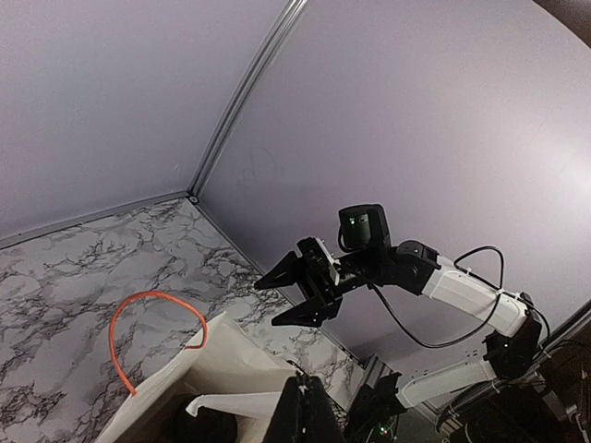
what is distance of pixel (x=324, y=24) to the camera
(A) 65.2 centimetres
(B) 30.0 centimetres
(A)

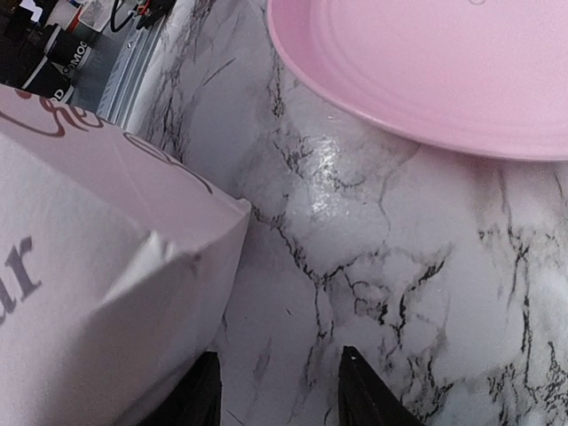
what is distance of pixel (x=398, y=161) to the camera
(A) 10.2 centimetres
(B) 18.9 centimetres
(A)

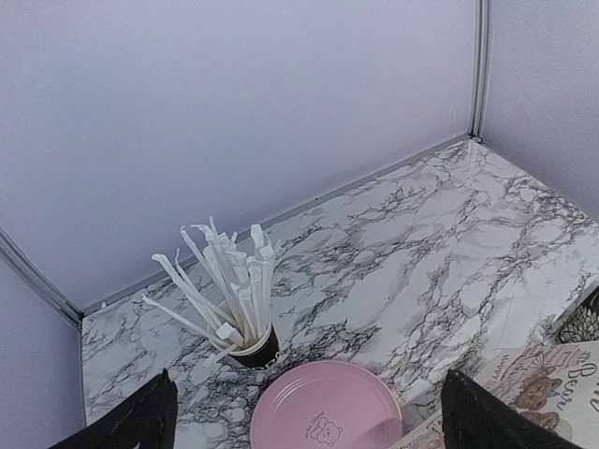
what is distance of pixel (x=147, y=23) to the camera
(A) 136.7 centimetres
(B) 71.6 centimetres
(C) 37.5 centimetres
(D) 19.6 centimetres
(C)

